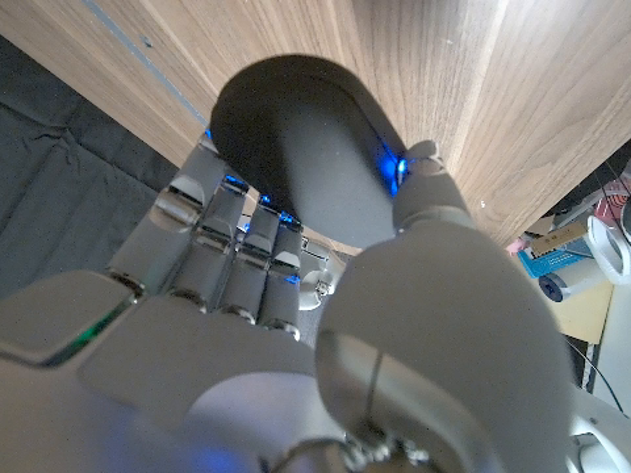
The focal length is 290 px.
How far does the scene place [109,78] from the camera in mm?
406

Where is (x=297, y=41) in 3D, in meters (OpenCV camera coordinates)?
(-0.017, -0.154, 0.252)

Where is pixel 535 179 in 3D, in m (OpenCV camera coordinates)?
(0.228, -0.055, 0.333)

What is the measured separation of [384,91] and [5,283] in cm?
79.8

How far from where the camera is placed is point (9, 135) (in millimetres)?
482

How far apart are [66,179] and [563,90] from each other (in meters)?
0.800

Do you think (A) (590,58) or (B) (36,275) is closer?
(A) (590,58)

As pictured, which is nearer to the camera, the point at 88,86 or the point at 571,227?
the point at 88,86

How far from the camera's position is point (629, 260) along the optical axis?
1287mm

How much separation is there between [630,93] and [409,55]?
5.59 inches

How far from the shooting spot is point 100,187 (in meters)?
0.651

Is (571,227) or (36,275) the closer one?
(36,275)

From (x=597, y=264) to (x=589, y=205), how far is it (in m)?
0.352

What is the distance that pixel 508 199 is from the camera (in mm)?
385

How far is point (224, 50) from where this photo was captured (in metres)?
0.287

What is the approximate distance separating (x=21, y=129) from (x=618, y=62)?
0.790 metres

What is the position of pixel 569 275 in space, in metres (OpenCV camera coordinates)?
(1.165, 0.168, 1.479)

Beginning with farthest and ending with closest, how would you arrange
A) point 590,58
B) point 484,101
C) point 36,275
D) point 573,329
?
point 573,329 → point 36,275 → point 484,101 → point 590,58

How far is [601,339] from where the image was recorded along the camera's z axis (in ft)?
5.110

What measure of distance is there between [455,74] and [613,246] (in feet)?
4.975

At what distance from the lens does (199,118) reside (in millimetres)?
439

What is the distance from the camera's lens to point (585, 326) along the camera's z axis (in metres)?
1.553

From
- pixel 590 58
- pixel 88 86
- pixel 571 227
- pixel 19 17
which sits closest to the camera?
pixel 590 58
